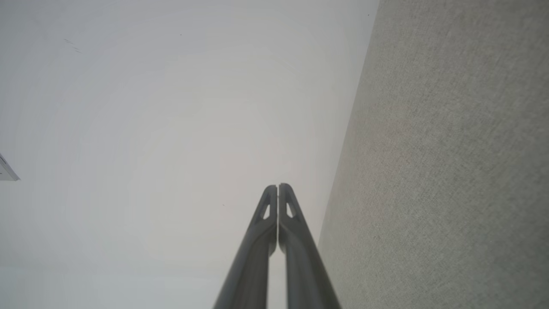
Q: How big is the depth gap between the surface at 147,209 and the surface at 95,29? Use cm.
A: 20.5 centimeters behind.
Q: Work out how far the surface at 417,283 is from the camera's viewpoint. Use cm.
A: Close to 18.6 centimeters.
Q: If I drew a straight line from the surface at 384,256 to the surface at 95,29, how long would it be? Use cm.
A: About 67.2 centimeters apart.
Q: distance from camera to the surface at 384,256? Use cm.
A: I'd estimate 24.3 centimeters.
